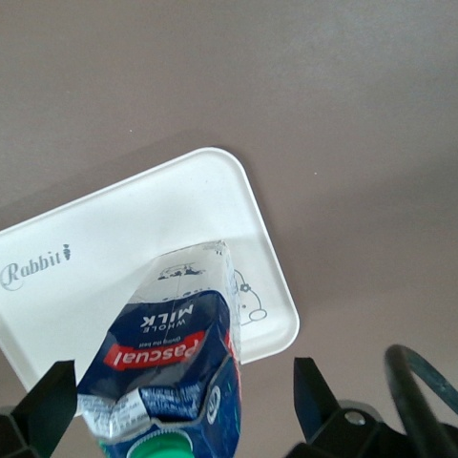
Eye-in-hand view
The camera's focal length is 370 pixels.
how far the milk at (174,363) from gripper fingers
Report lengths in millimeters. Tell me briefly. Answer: About 22 mm straight-line.
